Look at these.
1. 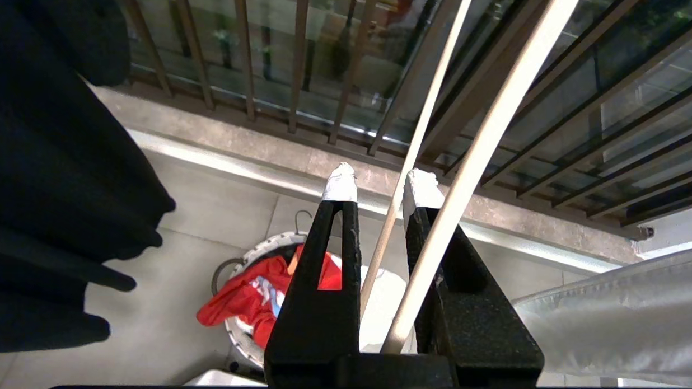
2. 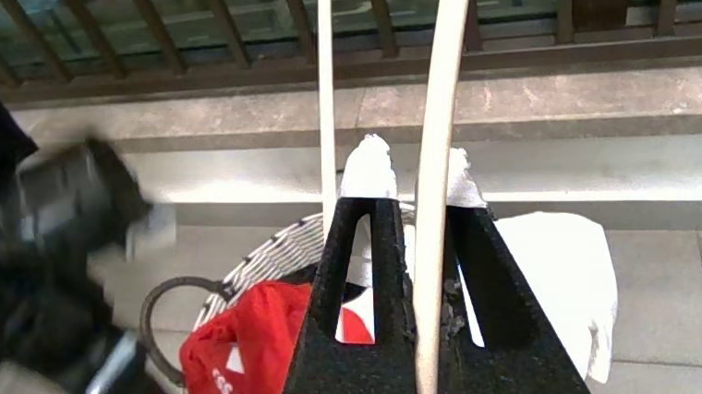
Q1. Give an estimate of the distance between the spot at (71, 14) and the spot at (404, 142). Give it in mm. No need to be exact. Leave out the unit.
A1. 617

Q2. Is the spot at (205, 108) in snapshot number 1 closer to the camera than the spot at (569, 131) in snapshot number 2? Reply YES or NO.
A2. NO.

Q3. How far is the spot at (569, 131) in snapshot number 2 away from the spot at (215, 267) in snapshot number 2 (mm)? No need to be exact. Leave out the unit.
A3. 672

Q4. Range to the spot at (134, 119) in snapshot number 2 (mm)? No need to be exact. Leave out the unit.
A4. 1068

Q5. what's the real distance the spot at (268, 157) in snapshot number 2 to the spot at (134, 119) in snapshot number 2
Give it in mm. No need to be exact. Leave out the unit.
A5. 252

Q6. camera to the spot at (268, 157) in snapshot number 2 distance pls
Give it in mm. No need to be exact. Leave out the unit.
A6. 1046

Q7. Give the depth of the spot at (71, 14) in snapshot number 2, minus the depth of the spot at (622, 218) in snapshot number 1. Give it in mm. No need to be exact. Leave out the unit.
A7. -157

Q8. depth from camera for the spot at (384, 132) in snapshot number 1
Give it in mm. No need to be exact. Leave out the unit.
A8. 1037

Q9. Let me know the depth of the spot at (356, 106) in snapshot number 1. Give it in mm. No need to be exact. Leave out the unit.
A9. 996

